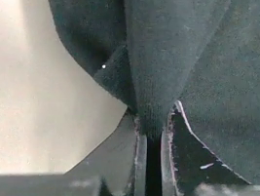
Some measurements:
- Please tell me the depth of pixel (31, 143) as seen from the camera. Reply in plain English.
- It's 15.1 cm away.
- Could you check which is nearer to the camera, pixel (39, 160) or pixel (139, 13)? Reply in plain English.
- Pixel (139, 13) sits closer.
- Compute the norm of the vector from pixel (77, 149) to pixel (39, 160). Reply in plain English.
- I get 1.5 cm.
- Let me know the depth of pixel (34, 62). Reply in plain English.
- It's 14.2 cm away.
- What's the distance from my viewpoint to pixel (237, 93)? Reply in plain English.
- About 16.2 cm from the camera.
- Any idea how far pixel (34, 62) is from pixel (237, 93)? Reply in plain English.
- Looks like 8.5 cm.
